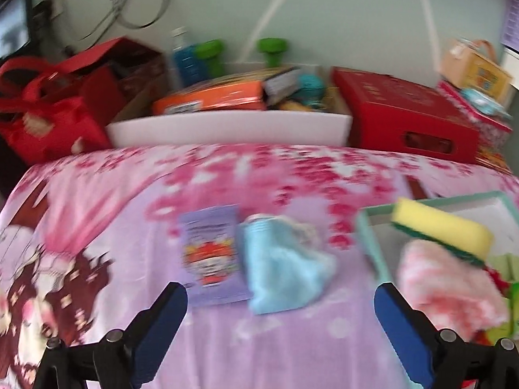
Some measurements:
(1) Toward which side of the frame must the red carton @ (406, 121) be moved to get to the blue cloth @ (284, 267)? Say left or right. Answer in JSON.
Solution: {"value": "left"}
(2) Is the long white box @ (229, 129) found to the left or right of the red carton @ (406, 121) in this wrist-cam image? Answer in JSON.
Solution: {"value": "left"}
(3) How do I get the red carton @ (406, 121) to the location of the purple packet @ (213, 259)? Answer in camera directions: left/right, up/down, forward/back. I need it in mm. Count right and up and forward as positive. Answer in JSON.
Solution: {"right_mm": -298, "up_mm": -219, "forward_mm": -190}
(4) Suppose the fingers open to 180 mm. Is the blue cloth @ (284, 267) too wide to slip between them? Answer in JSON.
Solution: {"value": false}
